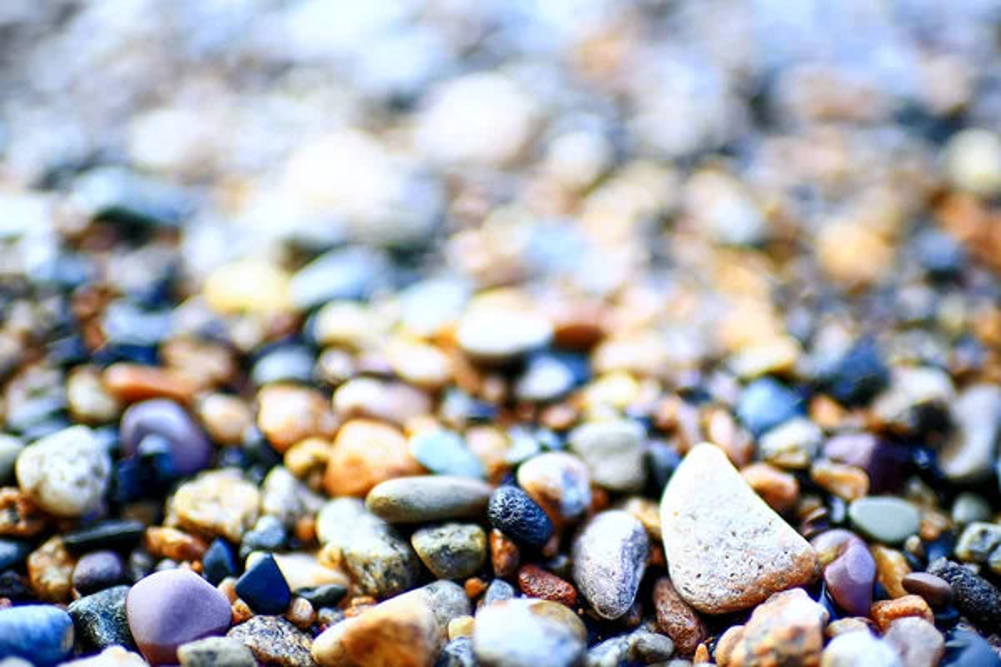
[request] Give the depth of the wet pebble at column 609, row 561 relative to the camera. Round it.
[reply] 18 cm
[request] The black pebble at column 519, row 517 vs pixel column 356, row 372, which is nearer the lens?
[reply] The black pebble at column 519, row 517
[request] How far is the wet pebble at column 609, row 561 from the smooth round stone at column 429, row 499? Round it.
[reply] 4 cm
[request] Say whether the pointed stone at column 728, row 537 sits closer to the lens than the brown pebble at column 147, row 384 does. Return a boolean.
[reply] True
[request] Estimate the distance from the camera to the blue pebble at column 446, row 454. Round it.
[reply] 20 cm
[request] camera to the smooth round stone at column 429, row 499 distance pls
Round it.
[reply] 19 cm
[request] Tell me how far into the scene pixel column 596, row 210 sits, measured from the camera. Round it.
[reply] 28 cm
